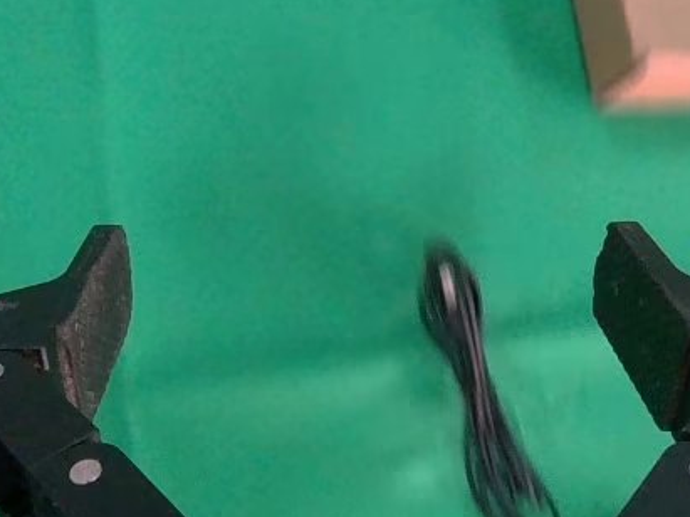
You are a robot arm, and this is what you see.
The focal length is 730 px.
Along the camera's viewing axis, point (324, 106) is 37.4 cm out.
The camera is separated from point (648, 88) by 38.2 cm.
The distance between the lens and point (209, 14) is 37.2 cm.
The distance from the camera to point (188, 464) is 34.1 cm.
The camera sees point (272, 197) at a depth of 36.4 cm.
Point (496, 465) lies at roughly 35.7 cm from the camera.
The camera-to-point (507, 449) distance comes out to 35.9 cm.
